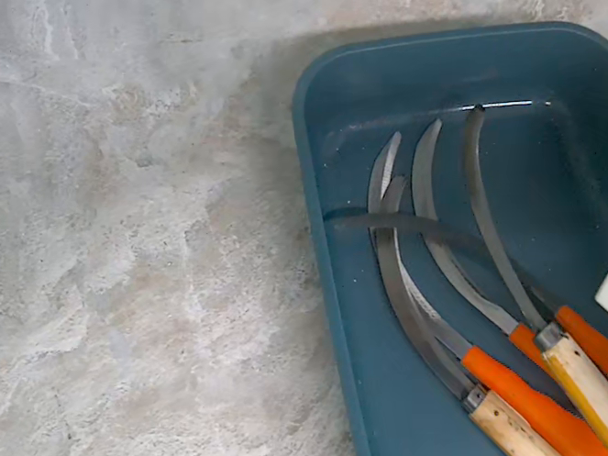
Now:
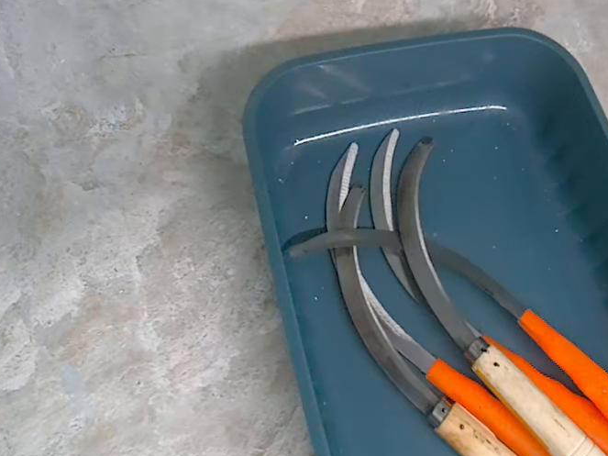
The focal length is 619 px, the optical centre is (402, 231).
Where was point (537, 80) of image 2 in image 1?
[583, 76]
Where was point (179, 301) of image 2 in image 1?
[223, 276]
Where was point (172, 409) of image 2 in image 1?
[213, 379]
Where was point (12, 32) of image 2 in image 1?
[78, 16]
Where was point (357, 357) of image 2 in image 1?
[393, 340]
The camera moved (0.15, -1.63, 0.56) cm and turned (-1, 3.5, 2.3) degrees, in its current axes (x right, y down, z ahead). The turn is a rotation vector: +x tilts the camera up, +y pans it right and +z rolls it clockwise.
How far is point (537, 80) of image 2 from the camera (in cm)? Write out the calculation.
In image 1: (583, 76)
Lens distortion: small, but non-square pixels can throw off triangulation
Depth by eye ≈ 47.1 cm
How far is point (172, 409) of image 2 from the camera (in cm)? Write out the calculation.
In image 1: (213, 379)
Lens distortion: small, but non-square pixels can throw off triangulation
Depth by eye ≈ 37.7 cm
